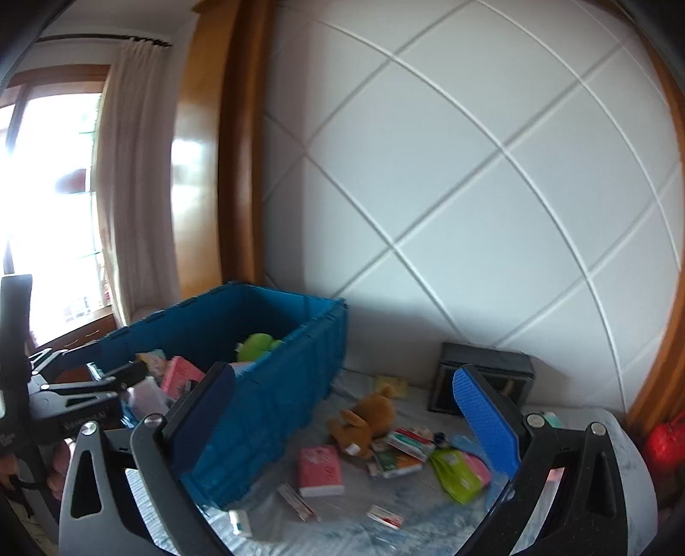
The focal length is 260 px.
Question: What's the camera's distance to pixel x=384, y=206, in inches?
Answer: ~28.2 inches

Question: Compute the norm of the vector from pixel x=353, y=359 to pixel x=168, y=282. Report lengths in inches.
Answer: ~48.9 inches

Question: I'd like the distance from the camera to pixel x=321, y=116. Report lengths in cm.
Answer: ~70.5 centimetres

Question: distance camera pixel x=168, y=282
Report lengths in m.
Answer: ~1.369 metres

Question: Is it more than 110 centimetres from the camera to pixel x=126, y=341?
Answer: no

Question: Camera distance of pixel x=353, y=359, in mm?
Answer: ~896 millimetres

